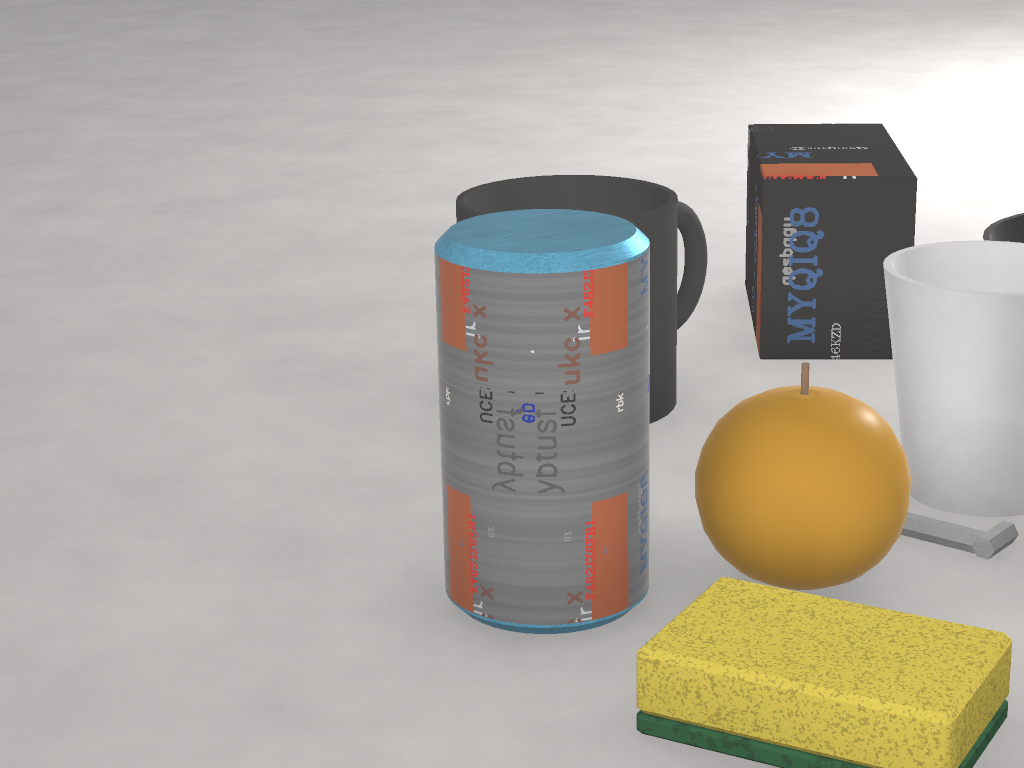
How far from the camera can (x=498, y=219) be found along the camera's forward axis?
2.013 ft

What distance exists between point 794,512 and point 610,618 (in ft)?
0.216

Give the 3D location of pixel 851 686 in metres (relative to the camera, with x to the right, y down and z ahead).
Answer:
(0.089, 0.080, 0.514)

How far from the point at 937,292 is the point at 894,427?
0.130m

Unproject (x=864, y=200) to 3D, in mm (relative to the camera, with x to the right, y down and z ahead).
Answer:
(153, -80, 851)

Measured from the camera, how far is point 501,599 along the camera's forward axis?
60.4 centimetres

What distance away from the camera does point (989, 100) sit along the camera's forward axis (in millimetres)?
1495

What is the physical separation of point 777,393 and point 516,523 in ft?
0.326

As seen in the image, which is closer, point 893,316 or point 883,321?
point 893,316

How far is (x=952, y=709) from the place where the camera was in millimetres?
502

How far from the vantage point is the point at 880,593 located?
63.3 centimetres

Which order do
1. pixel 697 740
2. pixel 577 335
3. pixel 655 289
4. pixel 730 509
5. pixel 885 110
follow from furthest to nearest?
pixel 885 110 → pixel 655 289 → pixel 730 509 → pixel 577 335 → pixel 697 740

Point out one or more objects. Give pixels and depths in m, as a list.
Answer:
- can (544, 417): 0.583 m
- box (824, 238): 0.857 m

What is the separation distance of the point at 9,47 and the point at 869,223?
122.8 cm

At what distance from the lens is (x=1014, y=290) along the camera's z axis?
72.5 cm

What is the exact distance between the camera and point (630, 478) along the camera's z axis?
602 mm

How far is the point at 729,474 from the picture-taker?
61.4cm

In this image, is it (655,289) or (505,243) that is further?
(655,289)
